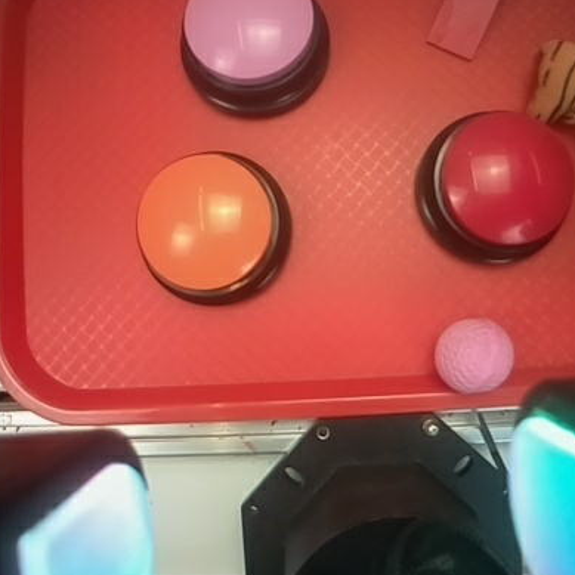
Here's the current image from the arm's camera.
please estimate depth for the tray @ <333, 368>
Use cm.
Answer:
28.6 centimetres
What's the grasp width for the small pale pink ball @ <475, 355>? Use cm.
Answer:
4.2 centimetres
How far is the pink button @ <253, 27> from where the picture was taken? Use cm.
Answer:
25.9 centimetres
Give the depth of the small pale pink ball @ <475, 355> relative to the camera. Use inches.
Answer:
9.9 inches
